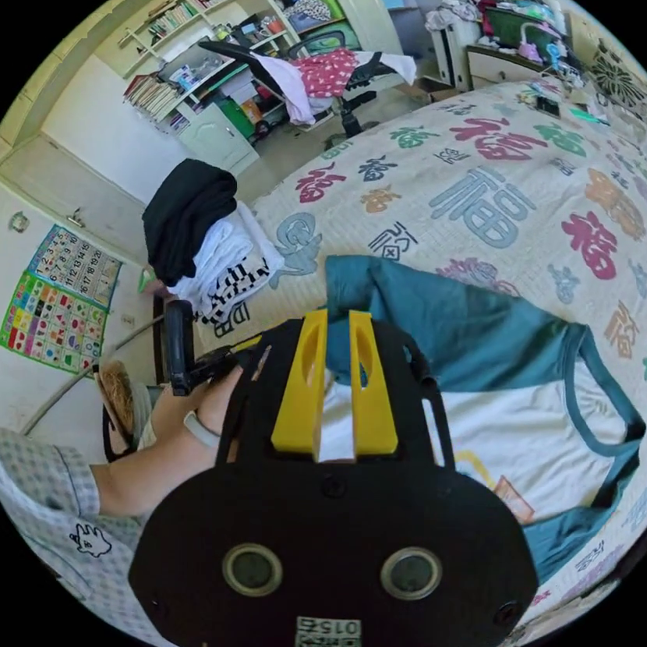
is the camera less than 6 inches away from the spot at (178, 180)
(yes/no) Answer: no
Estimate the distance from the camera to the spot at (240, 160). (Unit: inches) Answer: approx. 55.3 inches
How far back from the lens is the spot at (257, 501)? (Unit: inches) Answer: approx. 1.7 inches
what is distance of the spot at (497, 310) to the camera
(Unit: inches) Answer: approx. 7.7 inches
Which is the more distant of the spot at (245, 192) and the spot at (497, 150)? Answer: the spot at (245, 192)
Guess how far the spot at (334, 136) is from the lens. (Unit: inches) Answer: approx. 38.1 inches
